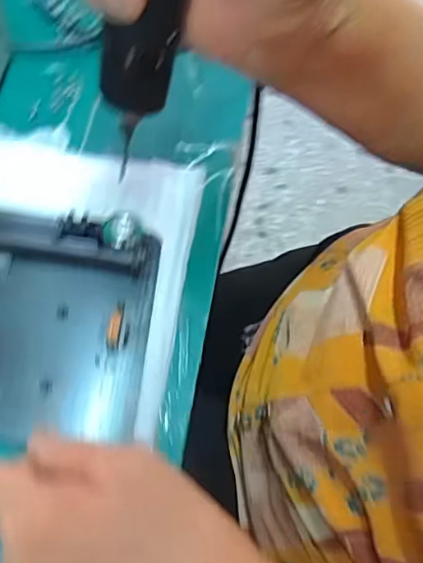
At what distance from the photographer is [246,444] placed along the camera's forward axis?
14.18 inches

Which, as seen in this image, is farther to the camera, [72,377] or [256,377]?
[256,377]

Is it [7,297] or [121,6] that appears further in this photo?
[7,297]

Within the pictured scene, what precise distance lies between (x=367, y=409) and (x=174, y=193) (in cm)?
16.4

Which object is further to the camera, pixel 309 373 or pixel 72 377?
pixel 309 373

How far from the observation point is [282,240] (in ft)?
4.077

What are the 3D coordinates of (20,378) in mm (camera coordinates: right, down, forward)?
(-100, 50, 248)

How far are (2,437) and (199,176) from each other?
0.195 m

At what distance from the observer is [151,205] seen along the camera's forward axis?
1.016 ft

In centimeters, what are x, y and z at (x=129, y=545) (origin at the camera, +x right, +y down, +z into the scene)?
(-2.7, 8.8, 15.4)

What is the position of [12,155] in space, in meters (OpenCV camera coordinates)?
(-0.124, -0.076, 0.316)

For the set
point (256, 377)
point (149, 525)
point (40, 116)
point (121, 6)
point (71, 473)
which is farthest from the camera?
point (256, 377)

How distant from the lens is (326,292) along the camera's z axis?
1.242ft

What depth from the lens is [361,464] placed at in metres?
0.260

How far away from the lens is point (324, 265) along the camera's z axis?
1.449ft

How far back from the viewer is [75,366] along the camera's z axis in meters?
0.259

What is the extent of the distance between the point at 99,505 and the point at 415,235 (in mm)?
215

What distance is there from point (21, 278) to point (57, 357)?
0.052m

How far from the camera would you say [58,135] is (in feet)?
1.097

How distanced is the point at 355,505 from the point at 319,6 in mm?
229

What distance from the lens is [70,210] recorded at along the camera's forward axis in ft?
0.988

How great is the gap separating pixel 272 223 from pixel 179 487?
1.111m

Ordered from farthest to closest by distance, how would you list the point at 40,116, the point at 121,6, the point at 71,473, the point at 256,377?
the point at 256,377 > the point at 40,116 > the point at 121,6 > the point at 71,473
